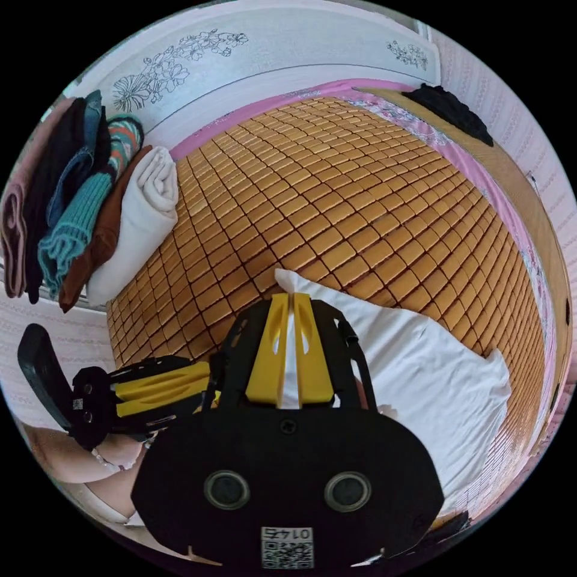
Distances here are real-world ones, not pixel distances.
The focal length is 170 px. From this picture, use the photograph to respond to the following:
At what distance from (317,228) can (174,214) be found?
0.22 metres

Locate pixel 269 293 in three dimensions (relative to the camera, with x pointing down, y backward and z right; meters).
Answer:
(-0.002, -0.180, -0.022)

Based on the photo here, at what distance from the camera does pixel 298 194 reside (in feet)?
0.66

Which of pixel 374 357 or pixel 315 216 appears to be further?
pixel 315 216

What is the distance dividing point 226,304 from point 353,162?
0.901ft

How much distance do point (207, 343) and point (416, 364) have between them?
230mm

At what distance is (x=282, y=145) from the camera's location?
0.23 metres

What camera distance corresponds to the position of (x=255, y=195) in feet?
0.69

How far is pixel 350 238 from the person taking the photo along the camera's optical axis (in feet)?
0.58

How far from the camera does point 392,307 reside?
0.506 ft

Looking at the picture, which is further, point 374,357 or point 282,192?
point 282,192

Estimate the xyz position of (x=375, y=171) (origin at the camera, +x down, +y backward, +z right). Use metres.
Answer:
(-0.184, -0.192, 0.128)

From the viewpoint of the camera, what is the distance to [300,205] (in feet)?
0.64

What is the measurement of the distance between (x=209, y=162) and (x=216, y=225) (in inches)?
7.14

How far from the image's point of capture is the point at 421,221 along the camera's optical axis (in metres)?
0.17

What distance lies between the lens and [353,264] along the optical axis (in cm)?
17.0

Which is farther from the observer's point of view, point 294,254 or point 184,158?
point 184,158

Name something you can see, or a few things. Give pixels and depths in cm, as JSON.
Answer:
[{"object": "plain white short sleeve", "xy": [420, 384], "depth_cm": 13.1}]
